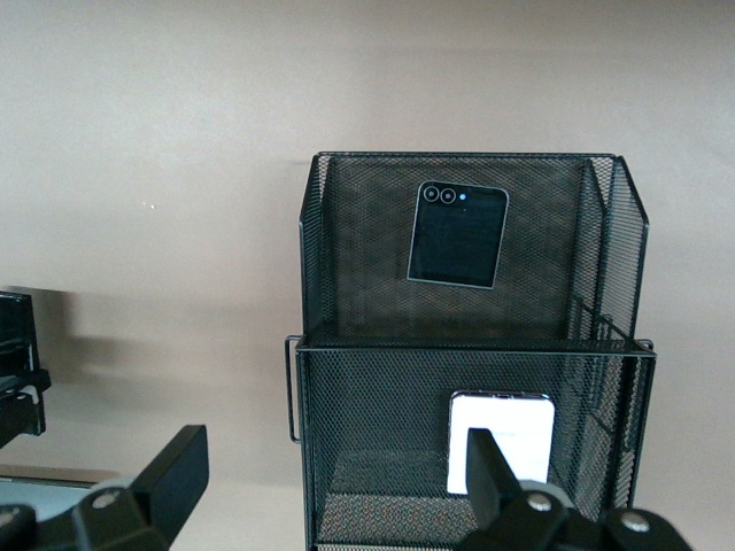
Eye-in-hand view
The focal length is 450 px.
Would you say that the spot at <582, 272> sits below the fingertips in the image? no
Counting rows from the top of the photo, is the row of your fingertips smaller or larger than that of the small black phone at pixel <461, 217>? larger
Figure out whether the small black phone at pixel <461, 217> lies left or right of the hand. right
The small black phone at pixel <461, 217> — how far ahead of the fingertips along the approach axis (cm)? 20.0cm
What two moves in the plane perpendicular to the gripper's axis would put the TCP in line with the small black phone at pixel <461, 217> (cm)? 8.5cm right, 8.5cm up
